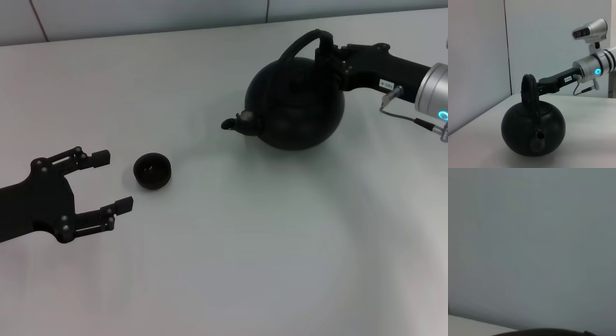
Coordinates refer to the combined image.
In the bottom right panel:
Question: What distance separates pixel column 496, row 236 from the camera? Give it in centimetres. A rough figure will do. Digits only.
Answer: 53

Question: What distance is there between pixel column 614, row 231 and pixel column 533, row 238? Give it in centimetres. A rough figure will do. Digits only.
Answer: 10

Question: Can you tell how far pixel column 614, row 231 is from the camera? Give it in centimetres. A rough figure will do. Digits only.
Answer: 44

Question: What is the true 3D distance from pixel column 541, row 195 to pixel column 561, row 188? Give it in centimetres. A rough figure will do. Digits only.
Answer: 3

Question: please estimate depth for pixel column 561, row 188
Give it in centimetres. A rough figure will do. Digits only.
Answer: 46

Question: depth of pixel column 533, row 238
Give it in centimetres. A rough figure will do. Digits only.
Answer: 50

